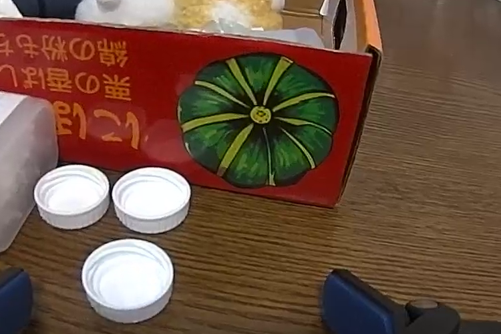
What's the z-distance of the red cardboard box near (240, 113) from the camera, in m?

0.181 m

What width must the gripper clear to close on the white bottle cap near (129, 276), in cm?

3.0 cm

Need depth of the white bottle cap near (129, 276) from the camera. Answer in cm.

16.1 cm

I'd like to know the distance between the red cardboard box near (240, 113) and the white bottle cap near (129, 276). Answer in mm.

71 mm

